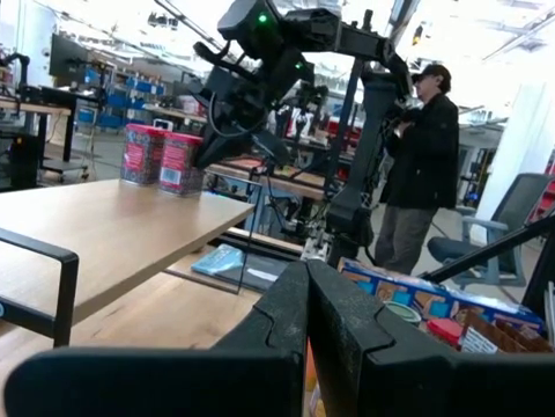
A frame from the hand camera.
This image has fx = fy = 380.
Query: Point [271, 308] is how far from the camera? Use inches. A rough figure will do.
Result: Looks like 3 in.
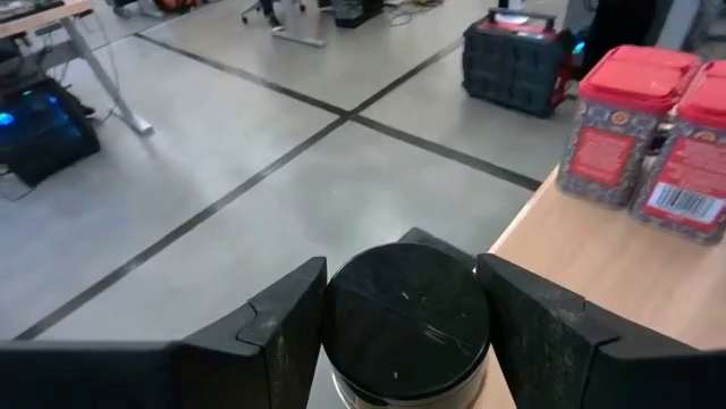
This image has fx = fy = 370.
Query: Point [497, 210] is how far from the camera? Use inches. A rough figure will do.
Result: Looks like 60 in.
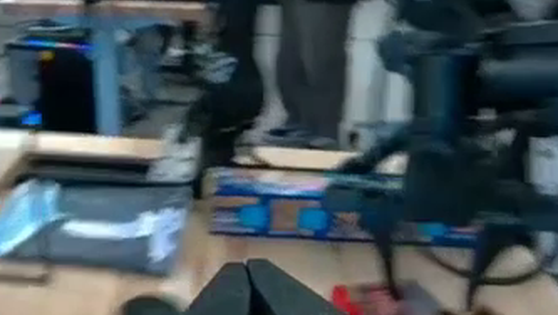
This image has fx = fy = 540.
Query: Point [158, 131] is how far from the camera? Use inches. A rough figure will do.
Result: Looks like 106 in.
